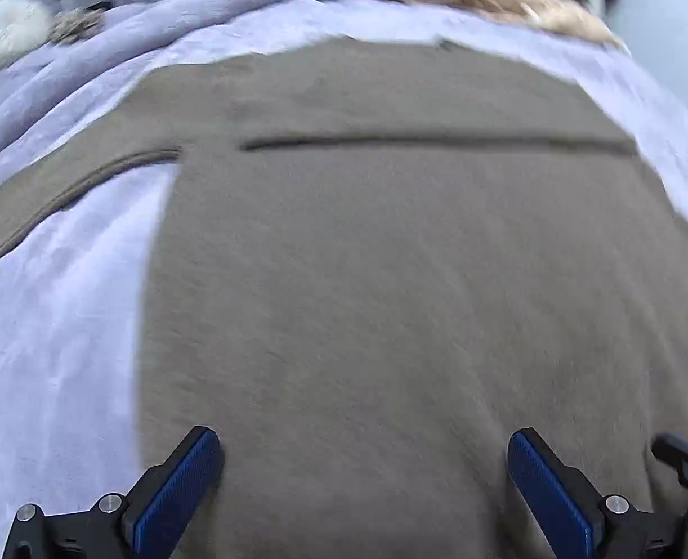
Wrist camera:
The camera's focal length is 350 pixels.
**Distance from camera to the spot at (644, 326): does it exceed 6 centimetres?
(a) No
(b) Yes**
(b)

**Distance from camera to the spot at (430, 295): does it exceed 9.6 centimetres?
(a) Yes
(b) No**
(a)

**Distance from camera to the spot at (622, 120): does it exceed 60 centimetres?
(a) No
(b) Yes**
(a)

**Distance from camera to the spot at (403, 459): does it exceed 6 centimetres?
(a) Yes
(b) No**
(a)

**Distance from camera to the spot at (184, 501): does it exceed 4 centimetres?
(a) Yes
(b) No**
(a)

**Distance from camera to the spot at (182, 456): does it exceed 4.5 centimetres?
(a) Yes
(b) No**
(a)

